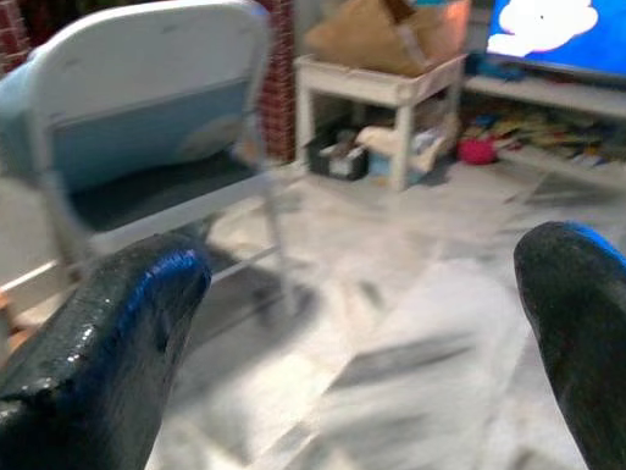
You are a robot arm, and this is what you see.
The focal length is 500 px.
Which one is closer to the lens, the spot at pixel column 363, row 329 or the spot at pixel column 256, row 429, in this image?
spot at pixel column 256, row 429
